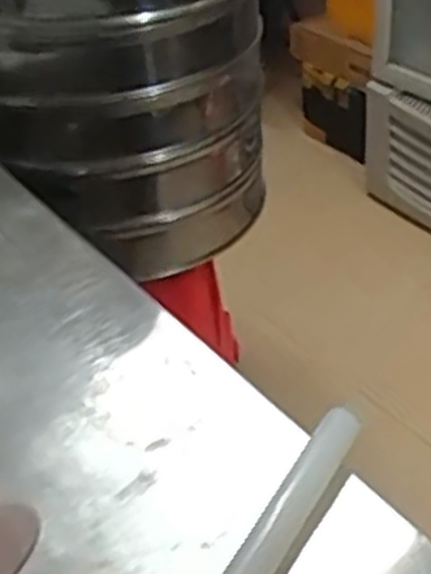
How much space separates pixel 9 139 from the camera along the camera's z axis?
3.728ft

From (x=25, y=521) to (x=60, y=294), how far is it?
24.7 cm

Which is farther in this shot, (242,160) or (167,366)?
(242,160)

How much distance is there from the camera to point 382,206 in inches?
87.43

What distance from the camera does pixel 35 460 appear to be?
634 mm

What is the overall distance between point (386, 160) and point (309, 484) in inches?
66.83

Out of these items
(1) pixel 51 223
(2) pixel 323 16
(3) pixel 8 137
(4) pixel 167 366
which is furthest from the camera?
(2) pixel 323 16

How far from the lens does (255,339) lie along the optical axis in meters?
2.162

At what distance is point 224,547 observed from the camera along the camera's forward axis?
56.6 cm

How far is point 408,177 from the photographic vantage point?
2.170 metres

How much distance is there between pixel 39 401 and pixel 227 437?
149 mm

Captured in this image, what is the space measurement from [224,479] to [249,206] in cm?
82.3

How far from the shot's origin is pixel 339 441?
599 millimetres

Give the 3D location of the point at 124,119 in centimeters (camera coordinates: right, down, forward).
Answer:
(-12.2, -22.6, 118.2)

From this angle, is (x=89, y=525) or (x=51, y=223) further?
(x=51, y=223)

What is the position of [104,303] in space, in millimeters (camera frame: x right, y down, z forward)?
(-96, 14, 774)

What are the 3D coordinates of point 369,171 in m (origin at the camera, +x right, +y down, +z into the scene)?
(0.387, -0.293, 2.202)

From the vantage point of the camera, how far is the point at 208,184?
4.289 feet

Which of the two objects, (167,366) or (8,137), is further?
(8,137)

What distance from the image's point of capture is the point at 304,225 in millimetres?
2256

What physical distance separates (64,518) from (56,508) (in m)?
0.011

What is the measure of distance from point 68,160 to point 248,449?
0.653m

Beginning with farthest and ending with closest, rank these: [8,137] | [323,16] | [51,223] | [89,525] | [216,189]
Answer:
1. [323,16]
2. [216,189]
3. [8,137]
4. [51,223]
5. [89,525]
